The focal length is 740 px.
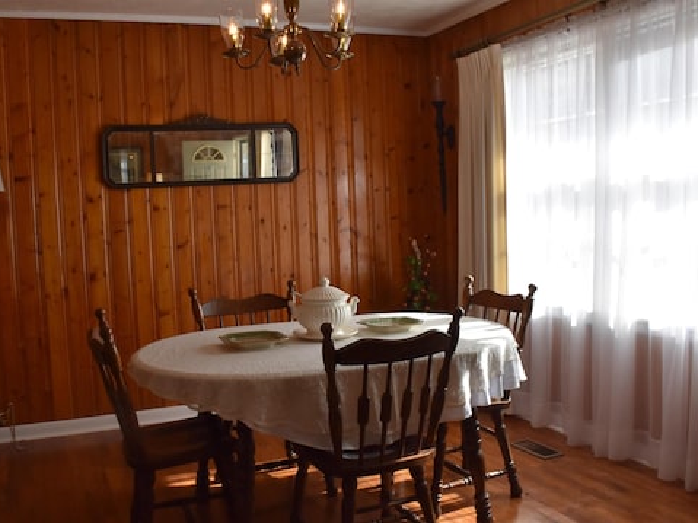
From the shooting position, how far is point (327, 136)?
4.80m

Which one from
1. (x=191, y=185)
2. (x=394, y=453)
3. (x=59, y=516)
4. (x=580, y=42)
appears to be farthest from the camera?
(x=191, y=185)

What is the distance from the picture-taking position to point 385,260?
500cm

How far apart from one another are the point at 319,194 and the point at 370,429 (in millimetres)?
2521

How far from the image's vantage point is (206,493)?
3.03 metres

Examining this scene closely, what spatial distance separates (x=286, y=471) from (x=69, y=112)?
2.36 m

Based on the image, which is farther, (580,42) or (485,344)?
(580,42)

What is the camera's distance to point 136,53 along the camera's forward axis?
4.31m

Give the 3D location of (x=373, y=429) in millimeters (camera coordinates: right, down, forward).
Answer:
(82, 562, 2495)

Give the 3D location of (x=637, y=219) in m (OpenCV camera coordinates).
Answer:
(1.32, -0.19, 3.47)

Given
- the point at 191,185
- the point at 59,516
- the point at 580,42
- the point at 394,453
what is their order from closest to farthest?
the point at 394,453 < the point at 59,516 < the point at 580,42 < the point at 191,185

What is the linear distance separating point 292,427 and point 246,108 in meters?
2.66

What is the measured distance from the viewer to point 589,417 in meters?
3.89

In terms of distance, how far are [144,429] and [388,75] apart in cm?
303

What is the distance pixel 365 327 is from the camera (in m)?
3.07

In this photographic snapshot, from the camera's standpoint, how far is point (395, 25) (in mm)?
4841

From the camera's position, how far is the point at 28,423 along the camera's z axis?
4197mm

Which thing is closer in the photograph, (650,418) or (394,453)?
(394,453)

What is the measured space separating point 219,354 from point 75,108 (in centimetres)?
224

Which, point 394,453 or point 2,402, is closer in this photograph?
point 394,453

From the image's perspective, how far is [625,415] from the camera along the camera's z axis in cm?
359

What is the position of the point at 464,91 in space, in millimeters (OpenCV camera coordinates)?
(702, -1043, 4578)

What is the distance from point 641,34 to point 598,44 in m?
0.26
